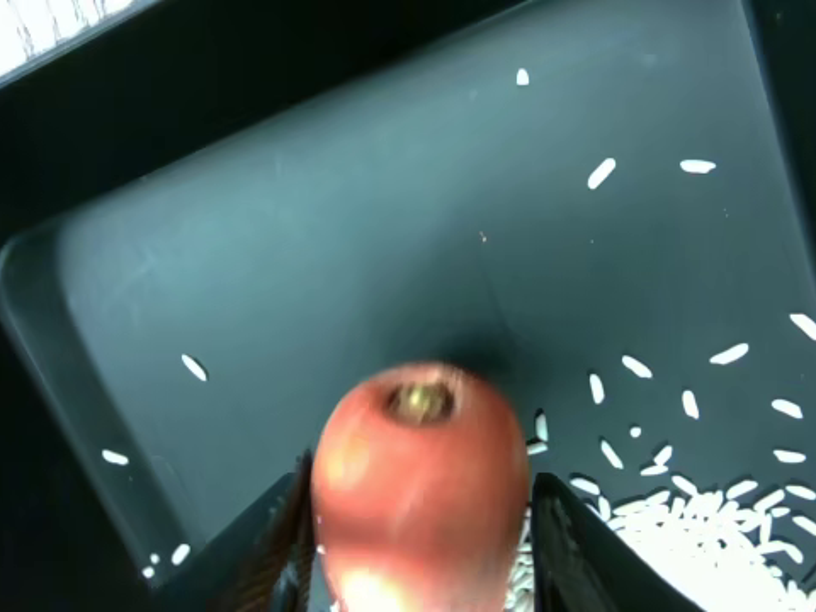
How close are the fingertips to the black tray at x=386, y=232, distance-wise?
approx 0.054m
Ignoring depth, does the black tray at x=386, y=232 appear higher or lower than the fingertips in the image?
higher
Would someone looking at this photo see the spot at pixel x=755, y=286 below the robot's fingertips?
no
